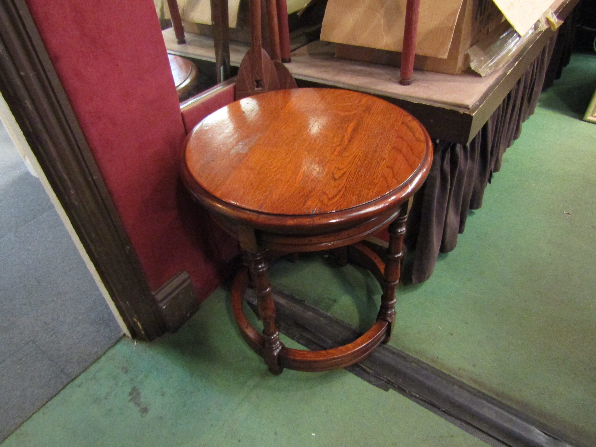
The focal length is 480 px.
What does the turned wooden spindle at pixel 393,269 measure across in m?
0.05 meters
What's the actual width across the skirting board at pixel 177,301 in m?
0.15 meters
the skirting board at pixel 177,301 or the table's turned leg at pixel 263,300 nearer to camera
the table's turned leg
